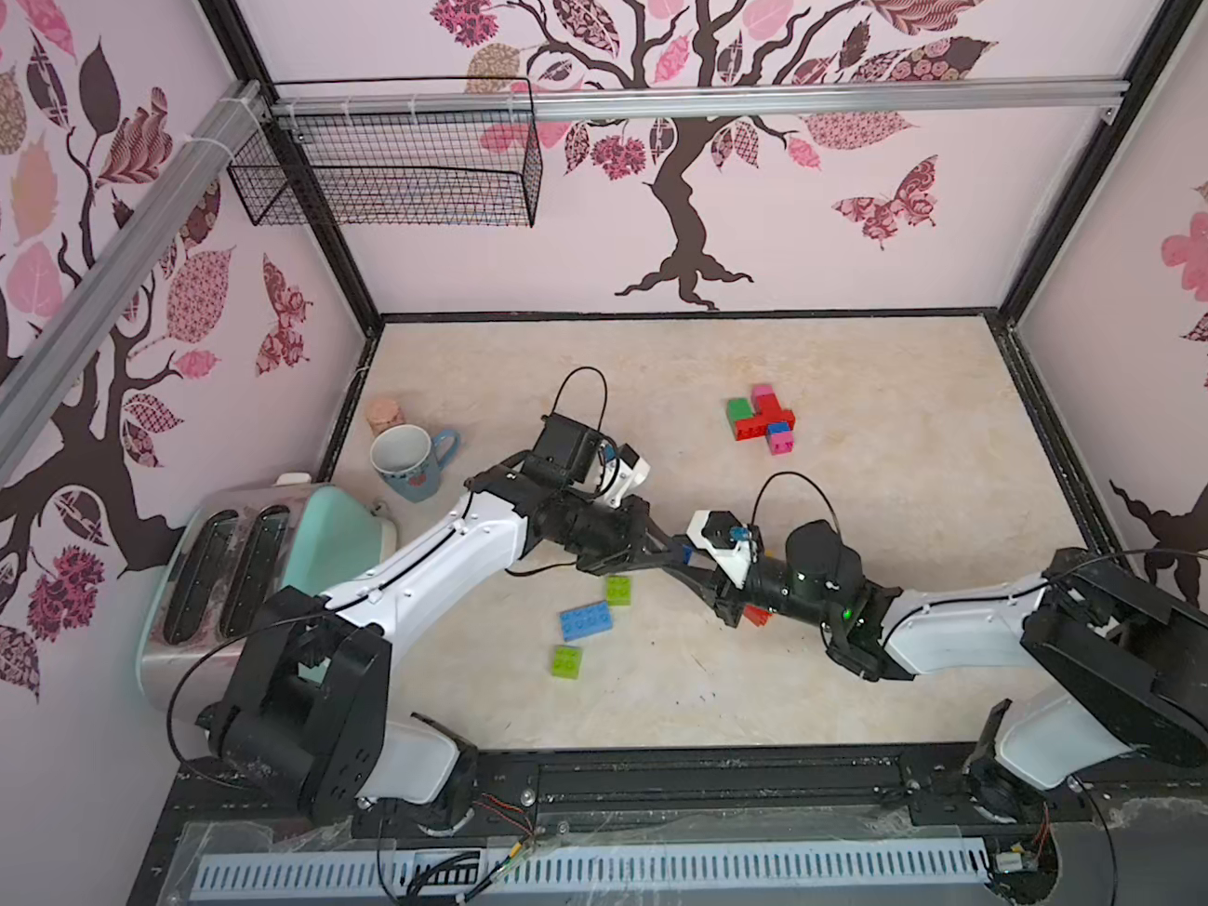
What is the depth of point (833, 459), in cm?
104.6
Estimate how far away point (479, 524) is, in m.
0.569
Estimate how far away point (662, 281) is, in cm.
122.6
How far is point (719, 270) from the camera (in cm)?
122.2
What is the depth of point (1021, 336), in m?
1.270
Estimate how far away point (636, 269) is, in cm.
120.1
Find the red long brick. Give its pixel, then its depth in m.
(746, 429), 1.061 m
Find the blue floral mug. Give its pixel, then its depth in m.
(406, 459), 0.979 m
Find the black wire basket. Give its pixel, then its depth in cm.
(367, 142), 94.0 cm
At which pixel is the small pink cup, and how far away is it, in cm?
(382, 414), 95.6 cm
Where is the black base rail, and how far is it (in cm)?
(689, 800), 76.2 cm
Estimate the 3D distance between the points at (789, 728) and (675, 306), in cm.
72.2
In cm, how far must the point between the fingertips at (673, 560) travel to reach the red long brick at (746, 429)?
31.6
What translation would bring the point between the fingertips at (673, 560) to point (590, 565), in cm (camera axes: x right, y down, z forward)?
-9.4, -0.7, -4.5
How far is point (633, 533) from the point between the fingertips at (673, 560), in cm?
10.7
